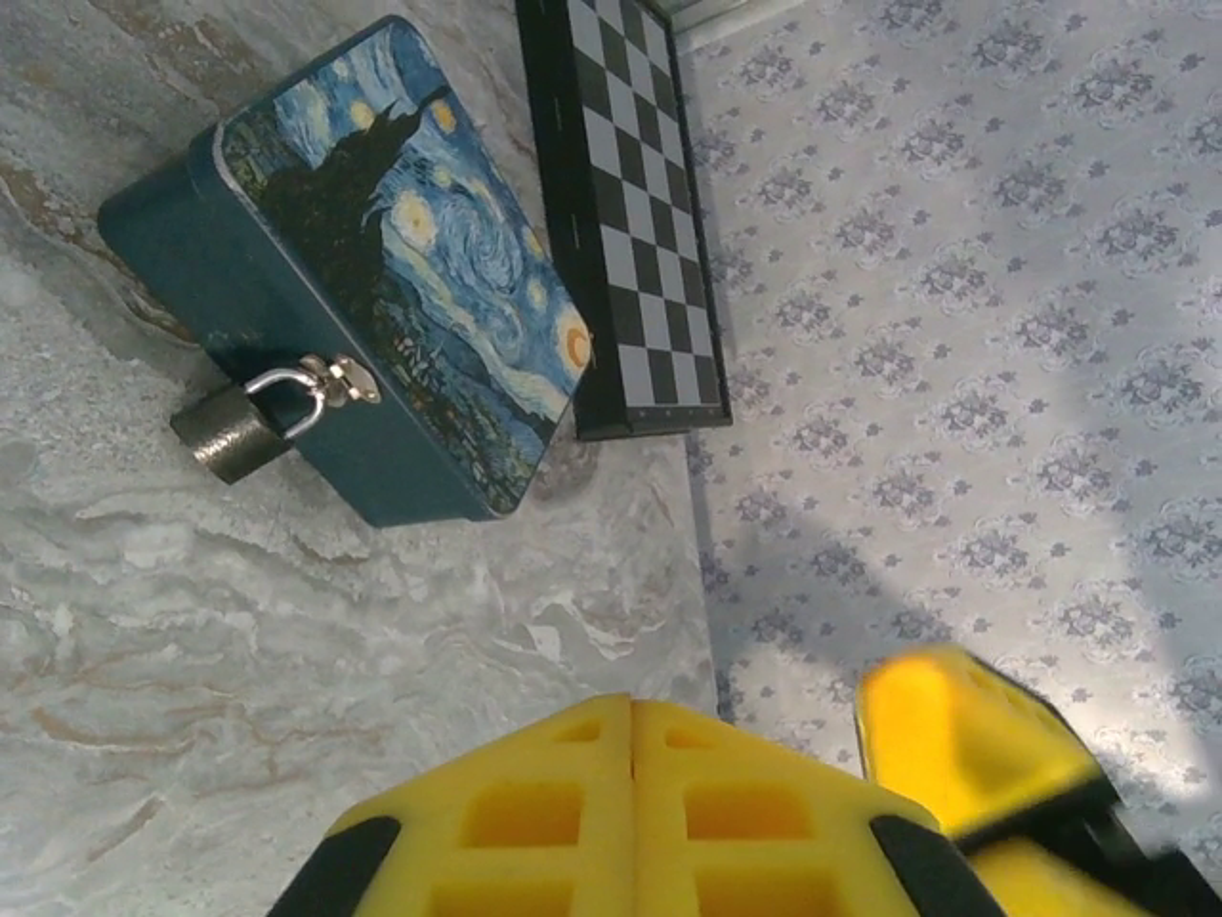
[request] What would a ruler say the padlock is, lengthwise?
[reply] About 5.2cm
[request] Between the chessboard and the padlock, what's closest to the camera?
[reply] The padlock
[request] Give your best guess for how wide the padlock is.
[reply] About 2.9cm
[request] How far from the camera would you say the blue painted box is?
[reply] About 25.5cm
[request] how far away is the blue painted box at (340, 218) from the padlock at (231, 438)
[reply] About 8.8cm
